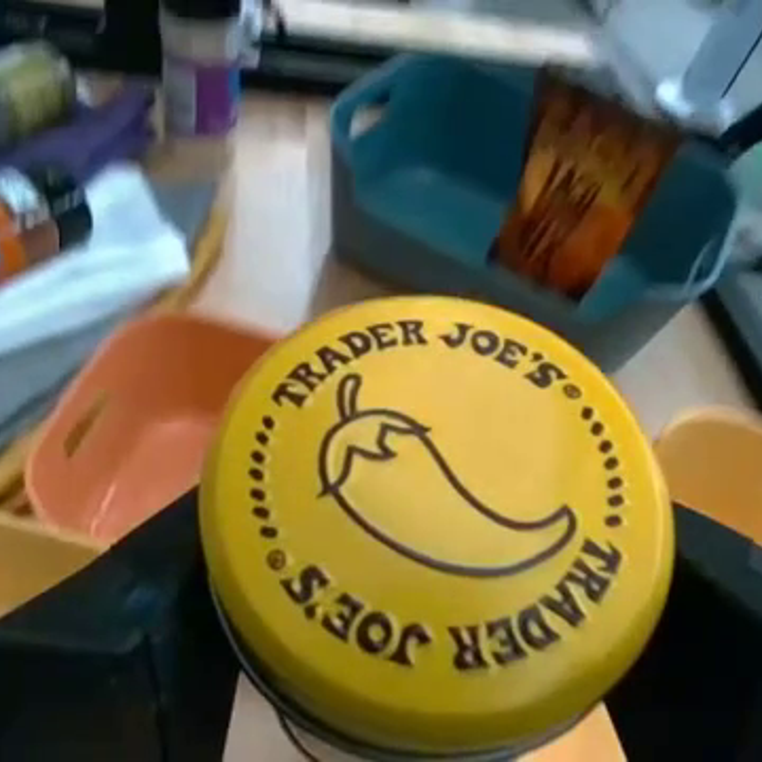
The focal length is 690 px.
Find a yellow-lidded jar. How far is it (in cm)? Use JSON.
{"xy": [437, 519], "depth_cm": 6.7}
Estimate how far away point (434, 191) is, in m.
0.461
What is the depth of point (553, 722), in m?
0.061
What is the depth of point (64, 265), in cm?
33.4
